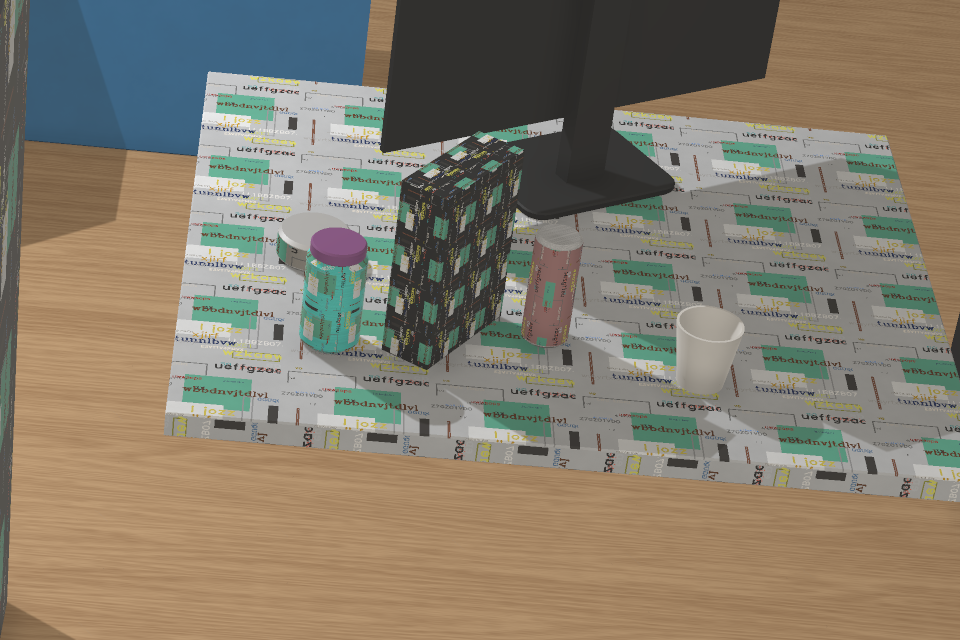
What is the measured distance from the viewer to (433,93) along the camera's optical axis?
130.16 inches

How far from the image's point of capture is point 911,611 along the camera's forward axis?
4.316m

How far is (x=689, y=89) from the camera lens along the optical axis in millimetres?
3531

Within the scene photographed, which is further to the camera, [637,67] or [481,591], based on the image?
[481,591]

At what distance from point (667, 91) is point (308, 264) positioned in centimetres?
65.7

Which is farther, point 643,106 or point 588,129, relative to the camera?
point 643,106

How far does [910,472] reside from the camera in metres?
3.038

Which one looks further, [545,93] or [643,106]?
[643,106]

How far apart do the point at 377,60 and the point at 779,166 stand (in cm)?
216.2

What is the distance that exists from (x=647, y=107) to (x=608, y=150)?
6.829 ft

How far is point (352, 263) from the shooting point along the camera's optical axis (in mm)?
3039

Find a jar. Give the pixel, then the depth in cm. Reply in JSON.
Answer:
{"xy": [334, 290], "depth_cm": 304.9}

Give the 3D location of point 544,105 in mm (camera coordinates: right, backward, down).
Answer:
(77, -3412, -257)

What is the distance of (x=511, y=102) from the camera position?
3.380 meters

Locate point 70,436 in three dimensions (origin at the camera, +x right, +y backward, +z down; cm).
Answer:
(-63.9, -444.0, 18.2)

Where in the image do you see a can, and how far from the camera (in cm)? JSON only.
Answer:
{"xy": [552, 285], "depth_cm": 311.2}

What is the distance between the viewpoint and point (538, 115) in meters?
3.415

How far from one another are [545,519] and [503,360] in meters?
1.305

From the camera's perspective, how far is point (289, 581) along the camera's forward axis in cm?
419.7
